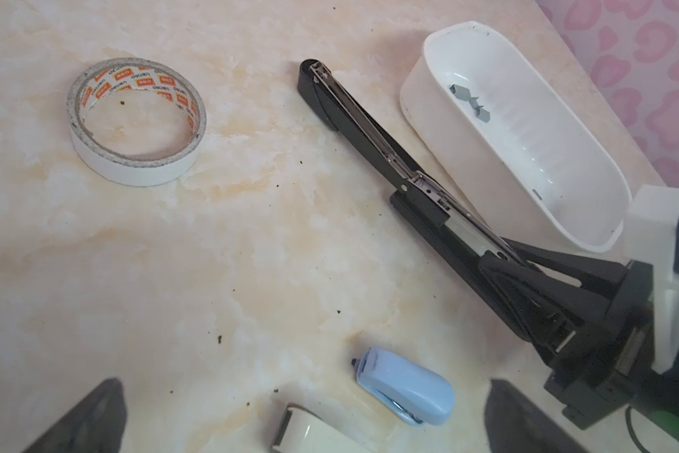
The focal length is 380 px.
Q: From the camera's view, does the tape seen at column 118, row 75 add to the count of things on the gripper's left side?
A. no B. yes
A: B
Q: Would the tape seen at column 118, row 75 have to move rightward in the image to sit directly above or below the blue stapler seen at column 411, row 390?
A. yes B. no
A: A
